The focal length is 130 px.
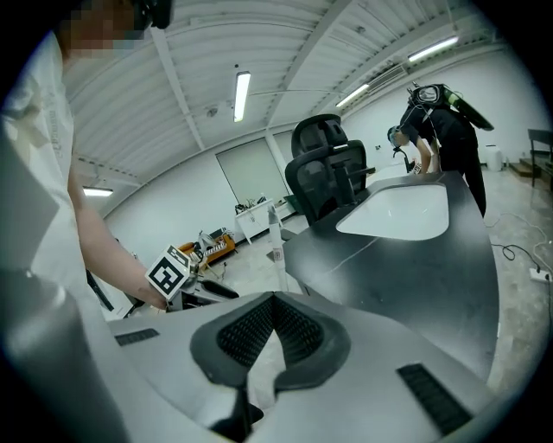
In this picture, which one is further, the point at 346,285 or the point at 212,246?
the point at 212,246

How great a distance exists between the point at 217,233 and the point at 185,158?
2068 millimetres

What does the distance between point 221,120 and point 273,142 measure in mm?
1633

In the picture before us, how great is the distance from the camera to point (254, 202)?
346.8cm

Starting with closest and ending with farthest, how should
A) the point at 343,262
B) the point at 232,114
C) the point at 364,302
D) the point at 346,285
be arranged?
1. the point at 364,302
2. the point at 346,285
3. the point at 343,262
4. the point at 232,114

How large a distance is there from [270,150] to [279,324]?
417.5 cm

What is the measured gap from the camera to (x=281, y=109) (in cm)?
277.3

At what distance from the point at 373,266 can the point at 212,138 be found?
385.3cm

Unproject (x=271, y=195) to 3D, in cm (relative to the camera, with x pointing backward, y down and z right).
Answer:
(-369.2, -85.3, -15.1)

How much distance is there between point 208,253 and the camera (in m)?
2.600

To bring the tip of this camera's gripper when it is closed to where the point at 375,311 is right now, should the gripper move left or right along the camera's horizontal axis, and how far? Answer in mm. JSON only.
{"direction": "right", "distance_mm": 127}

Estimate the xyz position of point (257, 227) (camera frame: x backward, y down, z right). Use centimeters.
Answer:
(-319.0, 5.6, -49.1)

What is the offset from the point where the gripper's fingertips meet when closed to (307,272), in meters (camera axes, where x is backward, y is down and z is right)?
(-0.149, 0.041, 0.068)

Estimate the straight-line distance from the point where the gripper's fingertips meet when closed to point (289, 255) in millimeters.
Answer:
249

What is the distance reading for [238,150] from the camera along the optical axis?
3.279 meters

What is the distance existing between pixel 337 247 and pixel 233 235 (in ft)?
10.881

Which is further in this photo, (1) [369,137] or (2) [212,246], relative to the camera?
(1) [369,137]

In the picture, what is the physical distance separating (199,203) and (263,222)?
1.722 metres

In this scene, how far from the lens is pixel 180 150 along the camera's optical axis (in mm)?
2492

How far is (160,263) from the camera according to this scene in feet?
0.592

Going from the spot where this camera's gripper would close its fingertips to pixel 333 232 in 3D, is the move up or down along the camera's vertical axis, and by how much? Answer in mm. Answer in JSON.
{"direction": "up", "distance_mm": 34}

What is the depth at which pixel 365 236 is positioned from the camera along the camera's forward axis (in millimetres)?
267

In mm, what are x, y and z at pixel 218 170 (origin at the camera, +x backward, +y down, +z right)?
(-3116, -1463, -1543)

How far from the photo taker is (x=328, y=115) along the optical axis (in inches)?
17.95

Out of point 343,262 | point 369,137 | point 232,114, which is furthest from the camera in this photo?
point 369,137

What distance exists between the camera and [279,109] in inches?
107.89

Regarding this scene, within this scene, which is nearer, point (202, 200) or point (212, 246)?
point (212, 246)
